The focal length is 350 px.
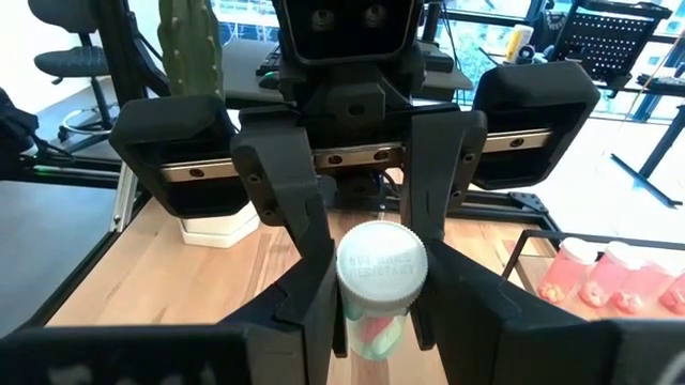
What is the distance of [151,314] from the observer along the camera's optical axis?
1.406 feet

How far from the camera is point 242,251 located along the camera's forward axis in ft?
1.755

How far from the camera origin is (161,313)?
0.431m

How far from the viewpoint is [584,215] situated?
2.239m

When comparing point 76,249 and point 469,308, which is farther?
point 76,249

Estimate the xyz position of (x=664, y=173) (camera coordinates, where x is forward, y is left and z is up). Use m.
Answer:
(2.823, -2.583, 0.153)

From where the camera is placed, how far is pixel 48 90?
2520 mm

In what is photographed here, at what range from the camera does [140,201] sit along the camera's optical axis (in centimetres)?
60.6

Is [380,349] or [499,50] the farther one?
[499,50]

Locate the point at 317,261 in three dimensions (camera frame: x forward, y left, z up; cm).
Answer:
(8.7, 0.8, -1.7)

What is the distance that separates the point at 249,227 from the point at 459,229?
371mm

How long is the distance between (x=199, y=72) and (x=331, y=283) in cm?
38.4

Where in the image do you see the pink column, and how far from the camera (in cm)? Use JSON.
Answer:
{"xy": [599, 276], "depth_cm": 30.9}

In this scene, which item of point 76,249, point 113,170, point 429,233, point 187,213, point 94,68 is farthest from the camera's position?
point 94,68

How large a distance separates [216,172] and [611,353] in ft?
0.490

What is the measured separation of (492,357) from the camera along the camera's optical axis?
62 mm

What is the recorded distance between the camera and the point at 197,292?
1.524 feet

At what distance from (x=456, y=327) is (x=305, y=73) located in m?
0.111
